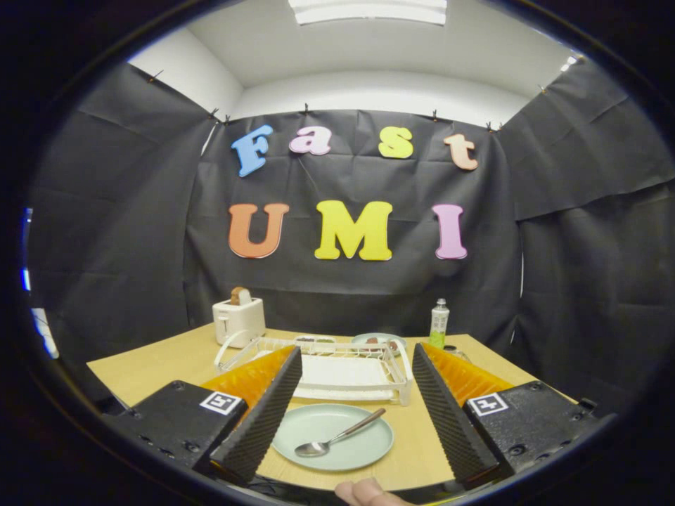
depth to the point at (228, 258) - 1039 mm.
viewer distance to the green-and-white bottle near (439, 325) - 667 mm.
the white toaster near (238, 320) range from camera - 646 mm.
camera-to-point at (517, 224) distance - 916 mm.
